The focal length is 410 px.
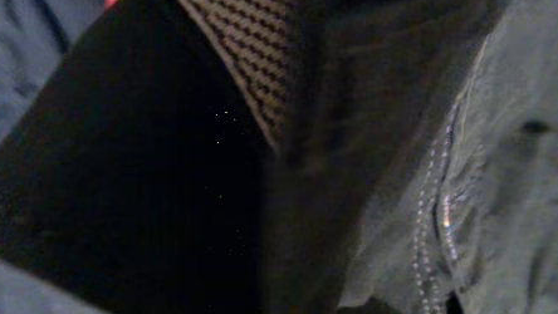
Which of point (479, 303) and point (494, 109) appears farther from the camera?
point (479, 303)

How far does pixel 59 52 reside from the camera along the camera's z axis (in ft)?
0.45

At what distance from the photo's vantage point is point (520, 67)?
208 millimetres

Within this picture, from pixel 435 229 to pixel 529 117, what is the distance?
0.264ft

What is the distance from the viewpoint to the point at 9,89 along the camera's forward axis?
0.432 feet

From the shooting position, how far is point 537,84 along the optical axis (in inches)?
8.42

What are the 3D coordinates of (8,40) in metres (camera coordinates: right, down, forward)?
(-0.083, -0.036, 0.128)

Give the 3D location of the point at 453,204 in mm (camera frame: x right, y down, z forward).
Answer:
(95, 26, 220)

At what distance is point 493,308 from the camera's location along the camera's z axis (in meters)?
0.25

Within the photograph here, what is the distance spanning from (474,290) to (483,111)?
110 mm

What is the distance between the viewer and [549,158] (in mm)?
228

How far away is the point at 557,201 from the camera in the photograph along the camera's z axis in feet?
0.78

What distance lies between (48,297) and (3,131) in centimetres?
7.0

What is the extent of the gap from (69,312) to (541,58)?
254mm

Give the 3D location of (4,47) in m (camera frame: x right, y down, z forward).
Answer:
(-0.085, -0.034, 0.128)

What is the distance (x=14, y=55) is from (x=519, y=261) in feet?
0.90

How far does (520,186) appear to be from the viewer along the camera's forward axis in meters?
0.23

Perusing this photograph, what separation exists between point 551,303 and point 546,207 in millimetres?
72

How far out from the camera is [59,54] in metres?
0.14
